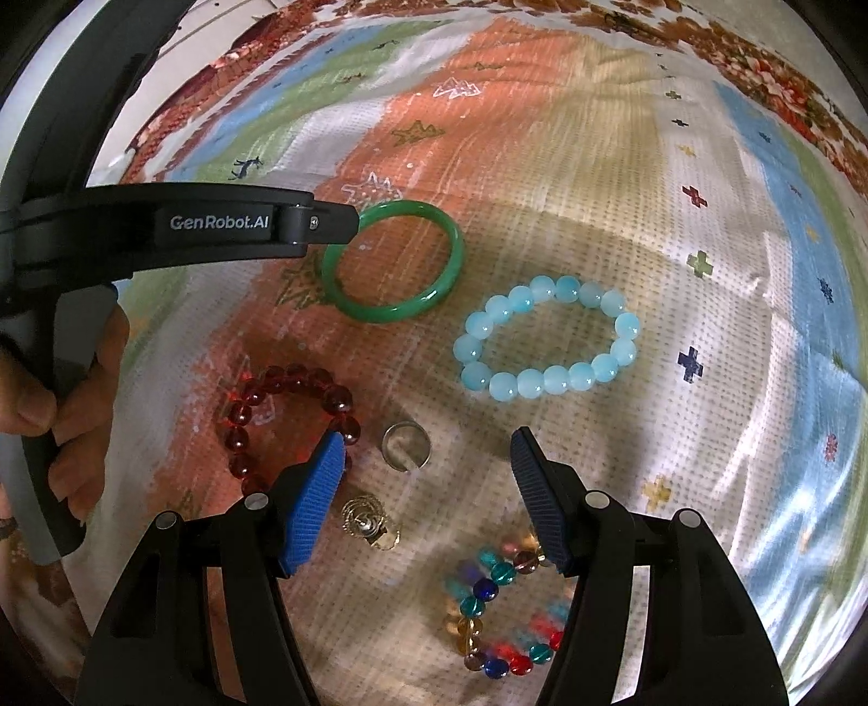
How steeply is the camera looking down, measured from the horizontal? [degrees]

~68 degrees

